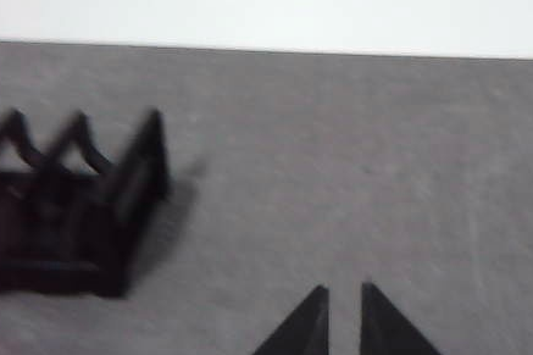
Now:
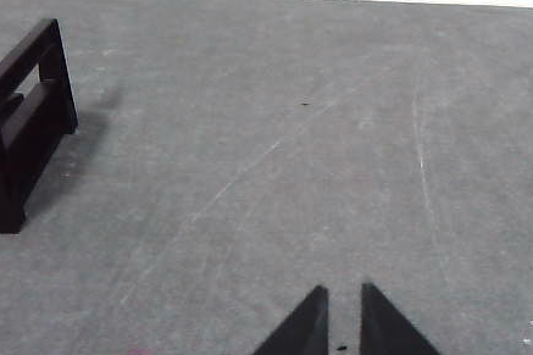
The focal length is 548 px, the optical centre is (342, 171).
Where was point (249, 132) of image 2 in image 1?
[316, 200]
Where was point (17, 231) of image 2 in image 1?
[122, 296]
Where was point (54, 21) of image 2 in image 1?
[156, 111]
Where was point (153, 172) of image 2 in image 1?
[234, 240]
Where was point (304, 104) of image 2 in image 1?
[366, 170]
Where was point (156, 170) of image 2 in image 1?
[237, 238]
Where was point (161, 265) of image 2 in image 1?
[242, 332]
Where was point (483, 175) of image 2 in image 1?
[531, 248]
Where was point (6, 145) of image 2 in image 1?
[122, 224]
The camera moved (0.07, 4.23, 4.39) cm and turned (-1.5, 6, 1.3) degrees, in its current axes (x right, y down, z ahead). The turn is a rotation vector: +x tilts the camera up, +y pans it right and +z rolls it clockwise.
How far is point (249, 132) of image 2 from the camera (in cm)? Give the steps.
In image 1: (316, 200)
Lens distortion: small
With the camera's turn undone = (316, 200) rotated by (1.5, -6, -1.3) degrees = (259, 187)
Parallax in y = 187 − 132 = 55 px
Pixels from centre = 187 − 171 = 16 px
Depth = (focal length × move down − pixels from centre × move ahead) / parallax = (548 × 4.23 − 16 × 4.39) / 55 = (2318.04 − 70.24) / 55 = 2247.8 / 55 = 40.9 cm
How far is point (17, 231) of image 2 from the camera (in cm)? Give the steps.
In image 1: (122, 296)
Lens distortion: small
With the camera's turn undone = (122, 296) rotated by (1.5, -6, -1.3) degrees = (57, 293)
Parallax in y = 293 − 231 = 62 px
Pixels from centre = 293 − 171 = 122 px
Depth = (focal length × move down − pixels from centre × move ahead) / parallax = (548 × 4.23 − 122 × 4.39) / 62 = (2318.04 − 535.58) / 62 = 1782.46 / 62 = 28.7 cm
